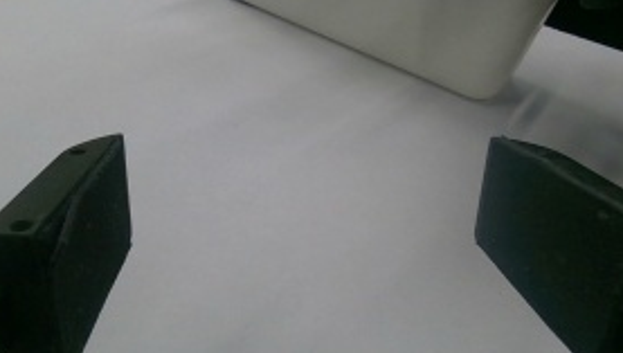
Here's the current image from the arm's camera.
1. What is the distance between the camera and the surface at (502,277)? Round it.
10in.
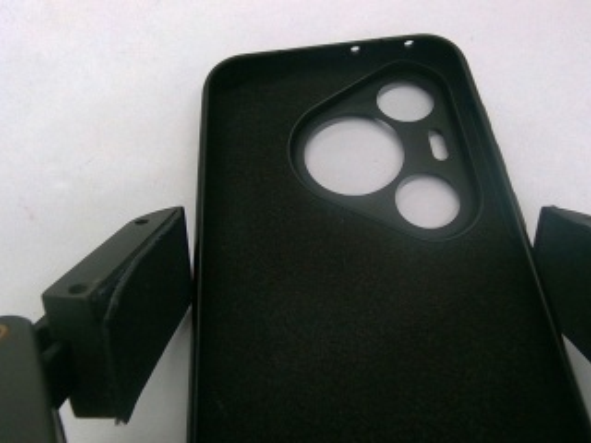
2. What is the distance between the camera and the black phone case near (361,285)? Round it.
3in.
